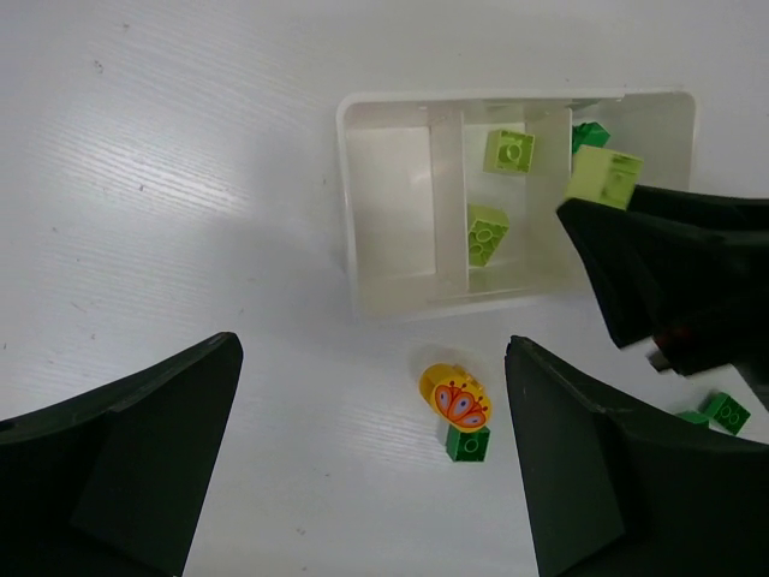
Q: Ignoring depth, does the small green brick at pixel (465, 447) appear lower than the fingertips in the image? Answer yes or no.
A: Yes.
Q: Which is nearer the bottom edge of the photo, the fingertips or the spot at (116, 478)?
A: The spot at (116, 478).
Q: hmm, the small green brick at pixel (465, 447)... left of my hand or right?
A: Right.
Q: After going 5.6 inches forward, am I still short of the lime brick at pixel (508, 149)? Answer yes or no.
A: Yes.
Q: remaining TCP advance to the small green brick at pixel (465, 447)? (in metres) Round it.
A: About 0.08 metres.
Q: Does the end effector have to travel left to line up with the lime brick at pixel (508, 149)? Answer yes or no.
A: No.
